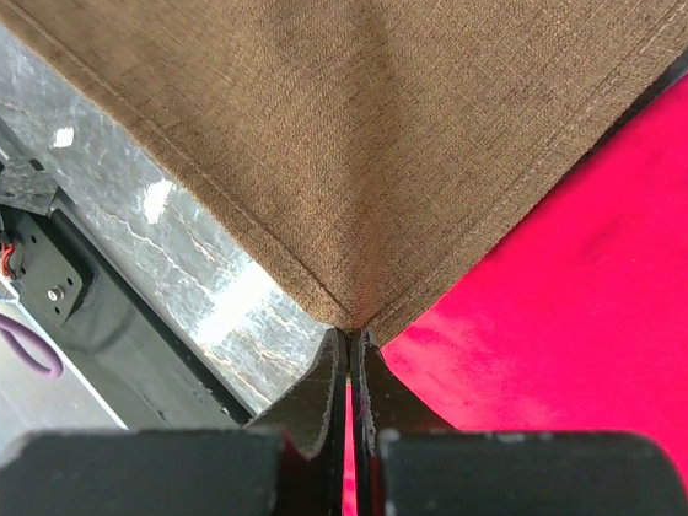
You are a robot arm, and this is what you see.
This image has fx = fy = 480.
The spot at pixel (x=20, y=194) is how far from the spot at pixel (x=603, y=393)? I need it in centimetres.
about 36.9 centimetres
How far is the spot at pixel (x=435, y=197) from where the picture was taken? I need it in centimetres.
about 14.5 centimetres
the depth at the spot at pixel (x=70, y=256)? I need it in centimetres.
about 33.6 centimetres
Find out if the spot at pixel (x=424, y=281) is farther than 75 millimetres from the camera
yes
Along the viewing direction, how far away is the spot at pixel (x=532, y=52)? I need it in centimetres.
about 13.6 centimetres
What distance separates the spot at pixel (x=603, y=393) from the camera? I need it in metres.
about 0.161 metres
